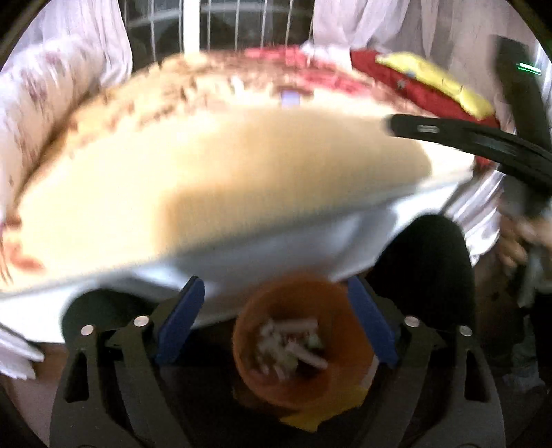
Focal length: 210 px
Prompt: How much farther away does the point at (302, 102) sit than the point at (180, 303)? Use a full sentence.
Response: The camera's distance to the point at (302, 102) is greater than its distance to the point at (180, 303) by 0.26 m.

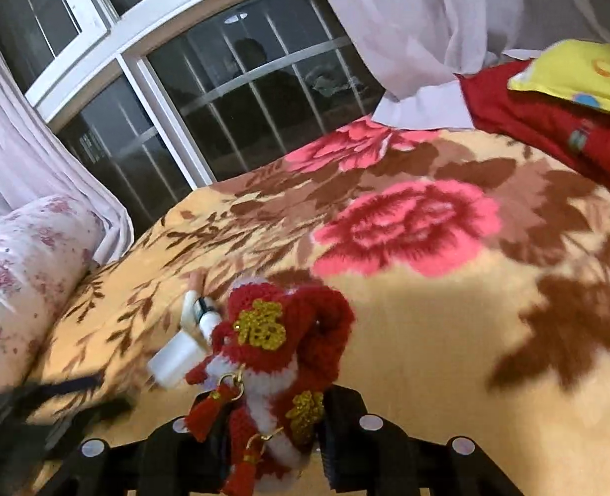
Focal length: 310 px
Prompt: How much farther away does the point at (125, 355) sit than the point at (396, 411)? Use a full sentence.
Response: The camera's distance to the point at (125, 355) is greater than its distance to the point at (396, 411) by 0.17 m.

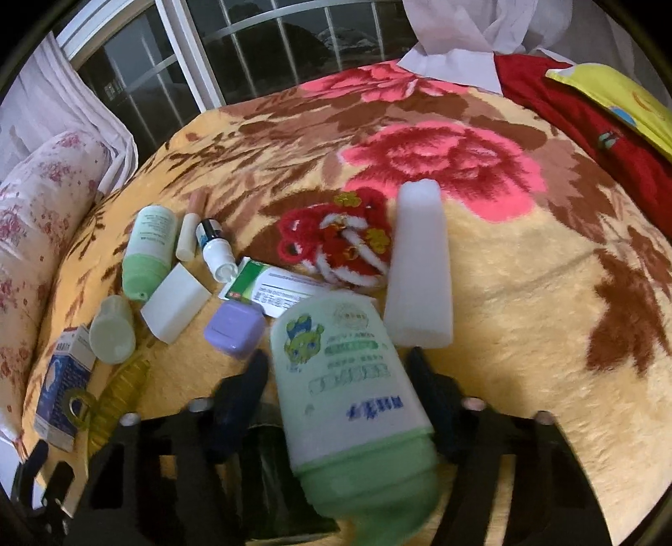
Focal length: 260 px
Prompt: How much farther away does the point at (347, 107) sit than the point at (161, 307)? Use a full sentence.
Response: The camera's distance to the point at (347, 107) is greater than its distance to the point at (161, 307) by 0.15 m.

